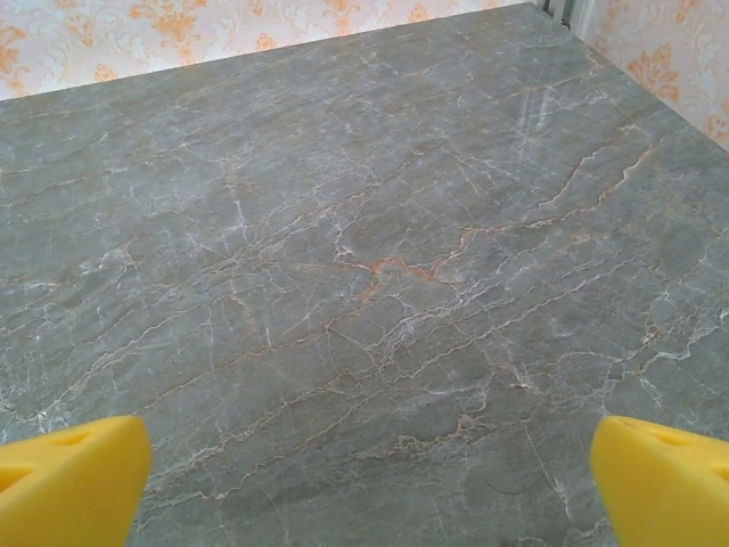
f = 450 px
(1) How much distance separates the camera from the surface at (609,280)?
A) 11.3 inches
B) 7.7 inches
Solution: B
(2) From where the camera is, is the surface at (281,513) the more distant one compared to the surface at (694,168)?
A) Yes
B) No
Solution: B
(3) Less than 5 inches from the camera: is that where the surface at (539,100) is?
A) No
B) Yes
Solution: A
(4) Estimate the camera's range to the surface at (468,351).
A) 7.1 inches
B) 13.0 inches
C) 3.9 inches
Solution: A
